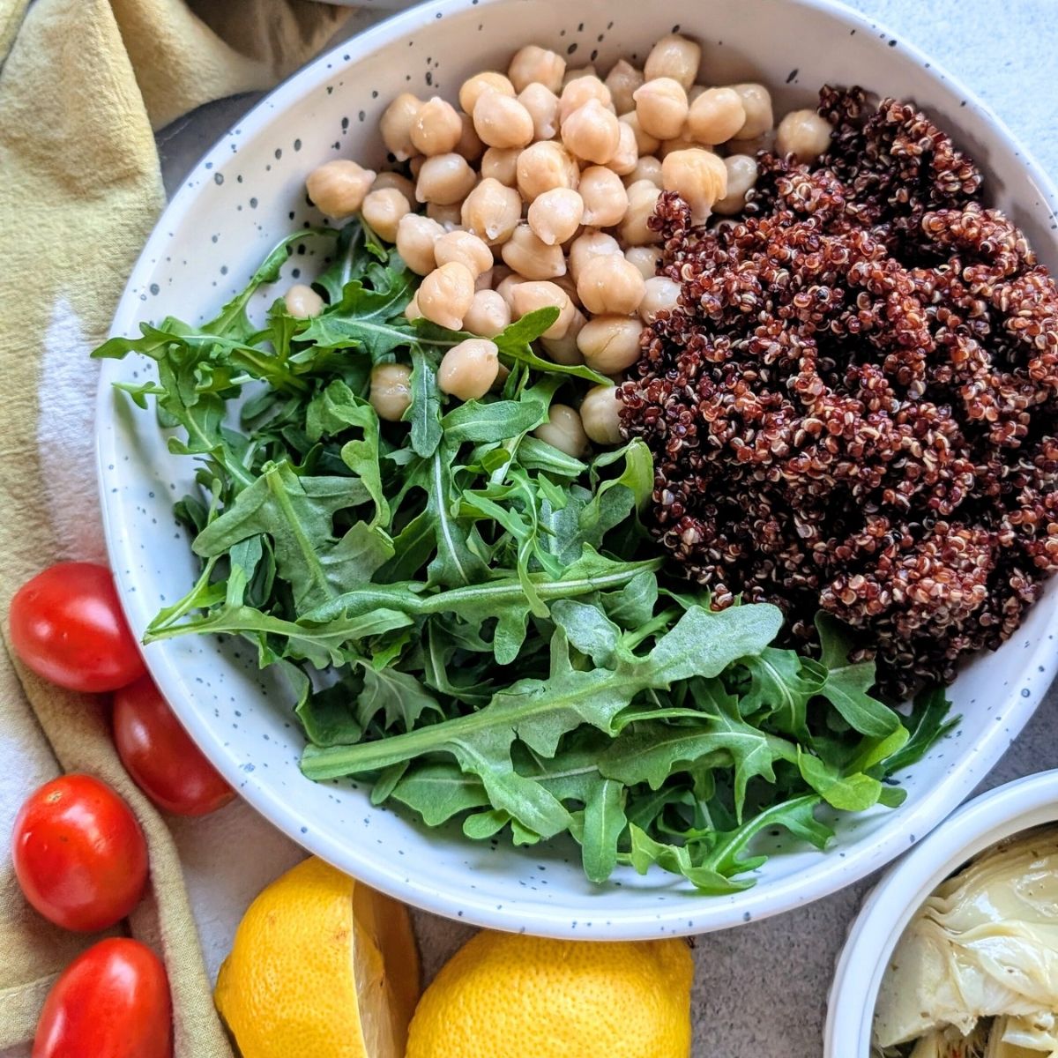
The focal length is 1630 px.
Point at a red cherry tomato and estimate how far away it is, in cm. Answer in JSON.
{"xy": [79, 853], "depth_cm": 31.9}
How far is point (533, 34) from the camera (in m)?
0.326
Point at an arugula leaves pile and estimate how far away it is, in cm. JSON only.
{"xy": [494, 596], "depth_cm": 30.0}
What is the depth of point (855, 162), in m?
0.317
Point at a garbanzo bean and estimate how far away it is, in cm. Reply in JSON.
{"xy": [695, 179], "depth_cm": 31.3}
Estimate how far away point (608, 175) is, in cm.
31.8
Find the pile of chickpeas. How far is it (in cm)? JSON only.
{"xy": [554, 207], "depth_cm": 31.1}
